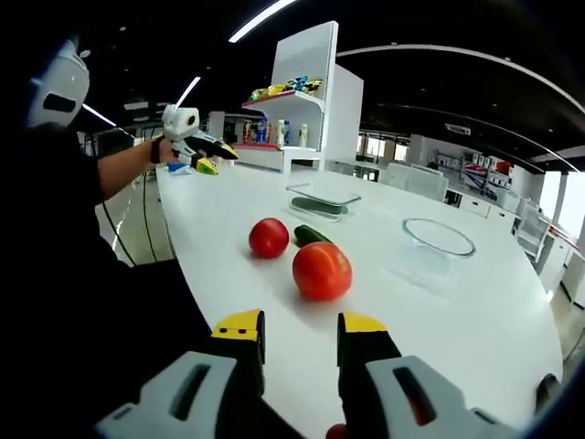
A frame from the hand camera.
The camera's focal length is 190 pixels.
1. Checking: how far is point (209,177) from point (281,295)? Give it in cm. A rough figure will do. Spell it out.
Ninety centimetres
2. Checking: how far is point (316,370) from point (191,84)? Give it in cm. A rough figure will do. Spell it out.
Five hundred sixty-five centimetres
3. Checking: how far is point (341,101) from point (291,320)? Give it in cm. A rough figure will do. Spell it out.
Three hundred sixty-two centimetres
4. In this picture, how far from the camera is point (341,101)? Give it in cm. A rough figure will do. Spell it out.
Two hundred ninety-five centimetres
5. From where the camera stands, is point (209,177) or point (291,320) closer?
Point (291,320)
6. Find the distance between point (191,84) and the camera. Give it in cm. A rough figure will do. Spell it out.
Three hundred thirty-eight centimetres
